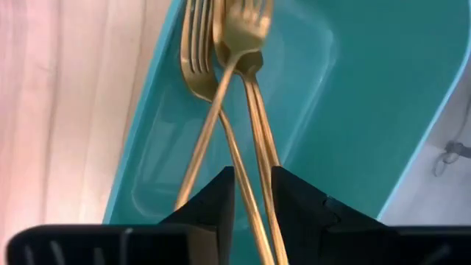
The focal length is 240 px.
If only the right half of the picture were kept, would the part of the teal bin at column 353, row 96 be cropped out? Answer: No.
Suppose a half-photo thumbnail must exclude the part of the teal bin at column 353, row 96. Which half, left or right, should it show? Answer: Left.
